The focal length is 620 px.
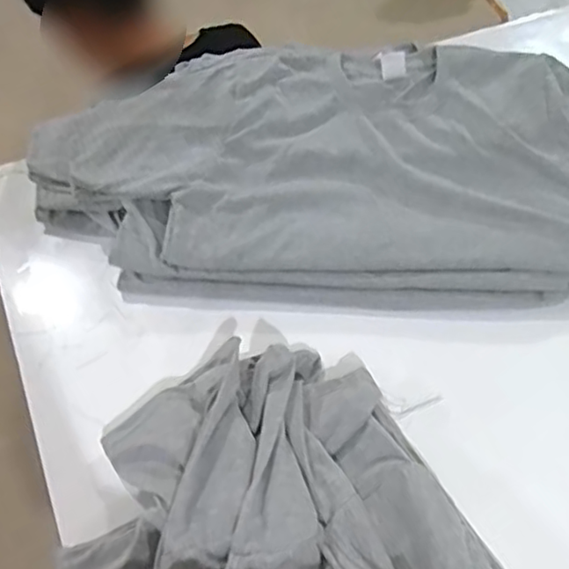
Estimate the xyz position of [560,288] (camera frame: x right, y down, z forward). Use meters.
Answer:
(0.320, 0.005, 0.708)

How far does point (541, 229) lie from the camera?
2.308 ft

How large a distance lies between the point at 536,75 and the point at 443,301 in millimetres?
304

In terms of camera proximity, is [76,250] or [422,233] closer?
[422,233]

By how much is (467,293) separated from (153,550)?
1.386 feet

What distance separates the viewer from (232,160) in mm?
741

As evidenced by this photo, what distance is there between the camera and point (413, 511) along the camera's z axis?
549mm

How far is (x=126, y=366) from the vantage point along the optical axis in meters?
0.681

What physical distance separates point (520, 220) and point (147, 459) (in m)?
0.482

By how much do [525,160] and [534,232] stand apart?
8.4 cm

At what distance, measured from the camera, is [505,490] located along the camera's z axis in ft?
2.050

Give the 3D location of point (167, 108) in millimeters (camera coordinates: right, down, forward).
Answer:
(-141, -213, 771)

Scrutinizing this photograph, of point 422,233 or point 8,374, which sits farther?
point 8,374

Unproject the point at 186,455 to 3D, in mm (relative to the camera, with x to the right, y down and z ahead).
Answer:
(-90, 159, 577)

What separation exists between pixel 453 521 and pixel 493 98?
0.502 metres

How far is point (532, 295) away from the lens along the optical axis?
27.81 inches

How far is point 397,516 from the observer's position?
22.30 inches

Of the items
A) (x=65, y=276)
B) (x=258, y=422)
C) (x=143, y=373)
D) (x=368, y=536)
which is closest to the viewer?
(x=368, y=536)

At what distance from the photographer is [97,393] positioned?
0.659 m

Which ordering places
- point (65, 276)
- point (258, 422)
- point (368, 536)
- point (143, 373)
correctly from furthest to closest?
point (65, 276) → point (143, 373) → point (258, 422) → point (368, 536)

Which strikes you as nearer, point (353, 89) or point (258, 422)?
point (258, 422)

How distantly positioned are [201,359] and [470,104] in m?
0.437

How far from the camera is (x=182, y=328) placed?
709 millimetres
